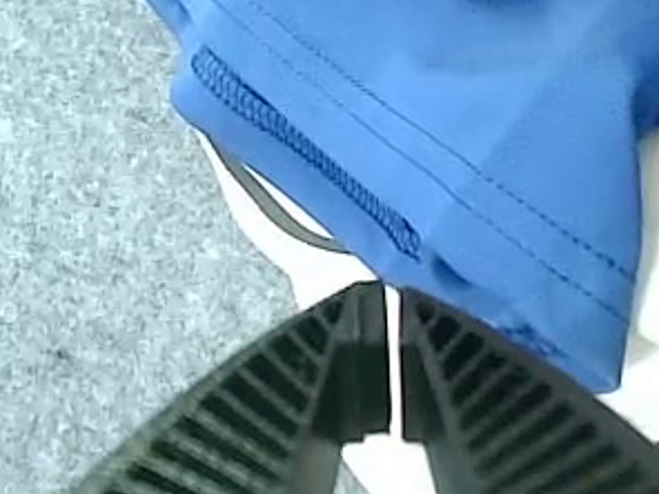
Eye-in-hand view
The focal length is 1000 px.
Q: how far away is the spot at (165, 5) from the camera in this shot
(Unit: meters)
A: 0.304 m.
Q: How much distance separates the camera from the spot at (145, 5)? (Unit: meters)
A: 0.330 m, roughly.
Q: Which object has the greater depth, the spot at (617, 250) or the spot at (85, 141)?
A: The spot at (85, 141) sits farther back.
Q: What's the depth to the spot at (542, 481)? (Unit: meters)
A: It's about 0.094 m away.
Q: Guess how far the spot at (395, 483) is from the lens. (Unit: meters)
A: It's about 0.258 m away.
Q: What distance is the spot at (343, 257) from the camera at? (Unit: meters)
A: It's roughly 0.253 m from the lens.
